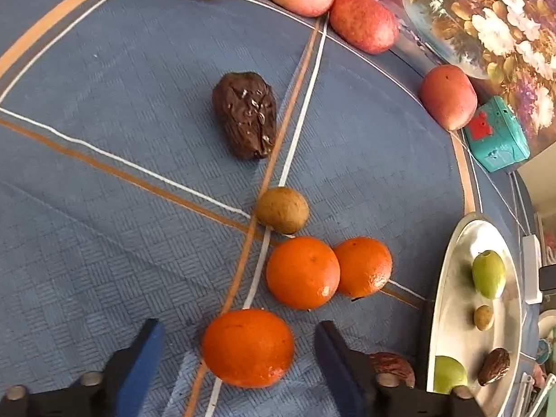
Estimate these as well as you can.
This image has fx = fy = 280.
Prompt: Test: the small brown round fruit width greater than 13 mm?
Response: yes

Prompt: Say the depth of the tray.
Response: 195 mm

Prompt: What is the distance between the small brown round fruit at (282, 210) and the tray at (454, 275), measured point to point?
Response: 190 mm

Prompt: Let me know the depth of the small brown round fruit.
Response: 133 mm

